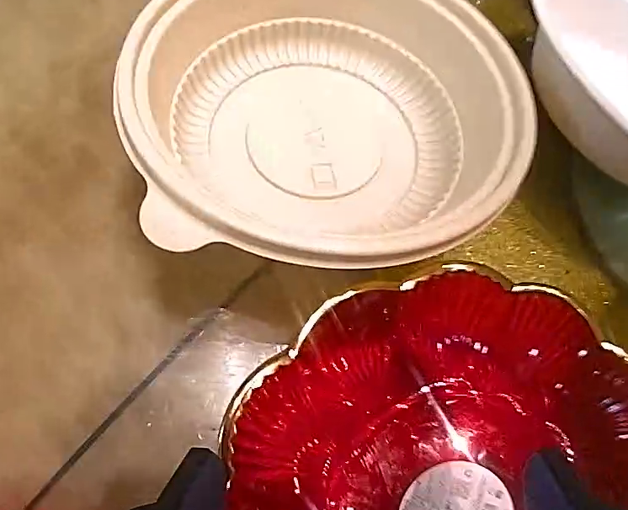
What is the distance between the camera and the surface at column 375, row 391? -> 6.1 in
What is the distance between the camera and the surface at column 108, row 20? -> 10.1 in
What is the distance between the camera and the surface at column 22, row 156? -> 8.6 in
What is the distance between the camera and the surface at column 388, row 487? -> 6.0 in
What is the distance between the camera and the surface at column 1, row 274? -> 7.7 in
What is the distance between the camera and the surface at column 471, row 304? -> 6.3 in
